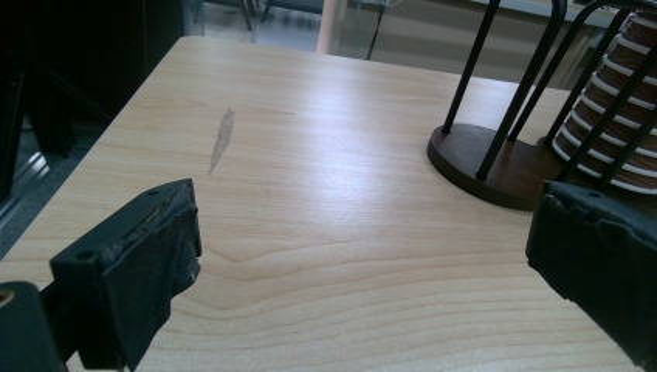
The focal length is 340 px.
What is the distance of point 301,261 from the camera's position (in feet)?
0.53

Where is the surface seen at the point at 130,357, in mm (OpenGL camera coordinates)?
(-36, -31, -61)

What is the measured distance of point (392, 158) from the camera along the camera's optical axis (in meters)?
0.26

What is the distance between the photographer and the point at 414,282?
163 mm

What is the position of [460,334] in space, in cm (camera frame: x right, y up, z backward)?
(5.7, -6.4, -14.5)

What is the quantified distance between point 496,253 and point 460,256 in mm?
24

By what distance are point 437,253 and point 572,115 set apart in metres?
0.19

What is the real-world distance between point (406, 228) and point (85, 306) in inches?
6.46

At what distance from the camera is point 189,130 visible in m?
0.24

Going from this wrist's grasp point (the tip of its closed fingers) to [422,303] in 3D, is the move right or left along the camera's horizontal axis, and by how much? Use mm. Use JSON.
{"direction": "right", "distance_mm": 34}

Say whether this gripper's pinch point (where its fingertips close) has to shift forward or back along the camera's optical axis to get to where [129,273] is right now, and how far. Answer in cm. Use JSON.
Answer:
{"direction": "back", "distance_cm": 5.5}

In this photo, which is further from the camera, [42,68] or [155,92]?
[42,68]

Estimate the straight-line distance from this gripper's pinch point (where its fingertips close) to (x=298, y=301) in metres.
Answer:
0.06

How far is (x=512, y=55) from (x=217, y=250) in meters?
1.84

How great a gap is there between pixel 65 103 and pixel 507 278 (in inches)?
54.37

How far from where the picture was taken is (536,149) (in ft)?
0.95

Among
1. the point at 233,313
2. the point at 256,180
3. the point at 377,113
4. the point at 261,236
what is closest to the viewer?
the point at 233,313

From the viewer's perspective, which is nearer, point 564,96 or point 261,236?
point 261,236

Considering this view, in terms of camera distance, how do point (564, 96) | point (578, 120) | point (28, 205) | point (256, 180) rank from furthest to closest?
point (28, 205) > point (564, 96) > point (578, 120) > point (256, 180)

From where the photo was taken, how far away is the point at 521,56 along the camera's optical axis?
161.3cm

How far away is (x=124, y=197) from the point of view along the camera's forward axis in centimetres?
17.6

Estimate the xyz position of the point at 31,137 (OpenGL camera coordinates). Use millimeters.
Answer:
(-1017, 168, -1144)

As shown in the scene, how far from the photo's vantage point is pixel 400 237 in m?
0.19

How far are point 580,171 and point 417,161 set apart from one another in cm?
12.9

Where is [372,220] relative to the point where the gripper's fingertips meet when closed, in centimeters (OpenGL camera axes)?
(1.6, -1.3, -8.2)

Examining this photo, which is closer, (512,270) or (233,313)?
(233,313)

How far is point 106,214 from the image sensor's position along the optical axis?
0.538 ft
